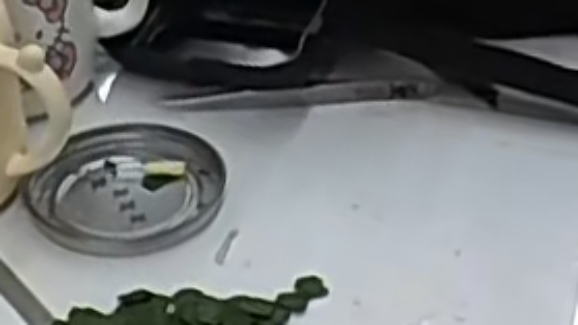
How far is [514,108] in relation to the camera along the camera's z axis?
1.769 ft

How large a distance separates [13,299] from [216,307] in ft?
0.249

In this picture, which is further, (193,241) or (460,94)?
(460,94)

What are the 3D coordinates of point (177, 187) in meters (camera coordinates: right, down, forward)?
(-0.045, 0.010, 0.497)

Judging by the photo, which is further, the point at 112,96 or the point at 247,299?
the point at 112,96

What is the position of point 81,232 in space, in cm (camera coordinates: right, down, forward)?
(-8.0, 2.7, 47.1)

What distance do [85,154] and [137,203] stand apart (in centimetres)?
4.0

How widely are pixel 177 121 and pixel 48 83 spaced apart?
116mm

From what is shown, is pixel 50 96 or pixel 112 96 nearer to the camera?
pixel 50 96

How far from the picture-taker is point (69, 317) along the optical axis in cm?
42.6

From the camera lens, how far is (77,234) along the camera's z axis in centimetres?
47.0

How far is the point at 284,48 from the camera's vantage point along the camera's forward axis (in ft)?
1.886

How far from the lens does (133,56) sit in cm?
56.2

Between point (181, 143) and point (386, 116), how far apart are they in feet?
0.314

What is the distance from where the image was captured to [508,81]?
542 millimetres

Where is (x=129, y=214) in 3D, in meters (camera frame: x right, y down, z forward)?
(-0.063, 0.021, 0.483)

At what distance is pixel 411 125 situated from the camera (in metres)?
0.546

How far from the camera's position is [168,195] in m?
0.492

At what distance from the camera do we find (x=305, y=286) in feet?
1.469

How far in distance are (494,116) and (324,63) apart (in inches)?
3.04

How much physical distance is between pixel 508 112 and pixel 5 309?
0.769ft
